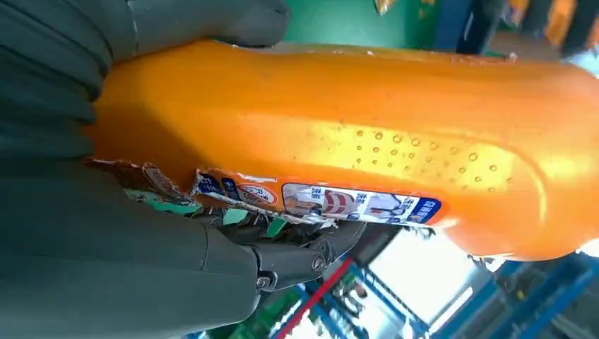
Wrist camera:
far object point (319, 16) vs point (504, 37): Point (504, 37)
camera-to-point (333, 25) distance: 39.9 cm
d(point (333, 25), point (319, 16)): 3.9 cm
